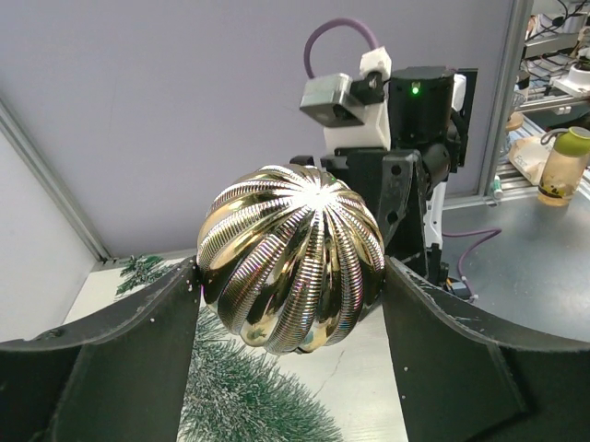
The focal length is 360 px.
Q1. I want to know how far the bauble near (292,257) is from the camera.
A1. 12.7 centimeters

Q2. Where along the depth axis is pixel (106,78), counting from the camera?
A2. 72.9 centimeters

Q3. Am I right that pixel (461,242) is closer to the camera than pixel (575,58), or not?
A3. yes

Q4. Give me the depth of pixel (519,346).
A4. 6.0 centimeters

